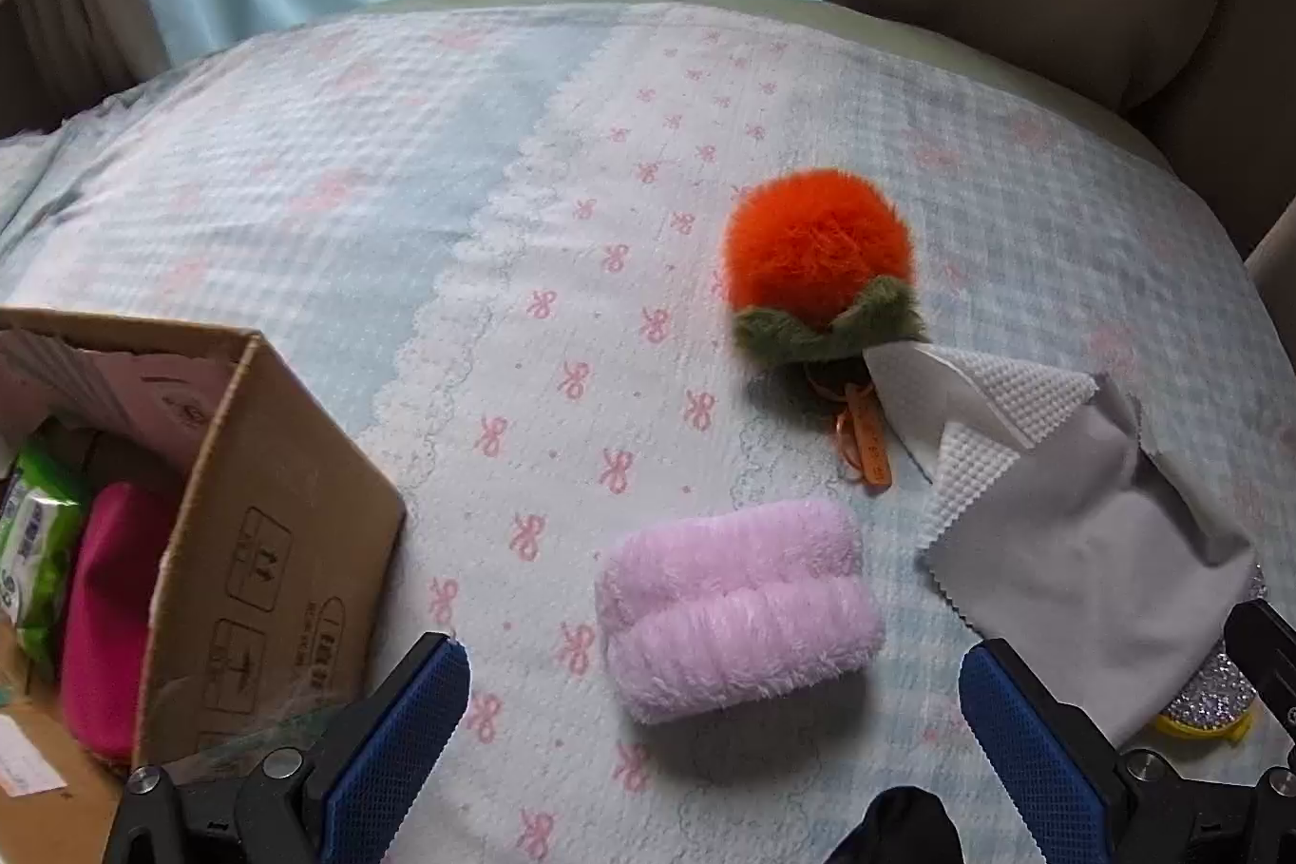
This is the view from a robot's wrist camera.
In the image, the grey cloth at <1094, 559> is, relative to the cardboard box at <280, 547>, on the right.
Moving the orange pompom over to the cardboard box at <280, 547> requires a horizontal shift in the frame to the left.
The horizontal direction the fluffy pink plush roll must move in the image to reach the grey cloth at <1094, 559> is right.
Pushing the cardboard box at <280, 547> to the orange pompom moves it, in depth from the camera, farther
the grey cloth at <1094, 559> is the destination; in depth from the camera, the cardboard box at <280, 547> goes farther
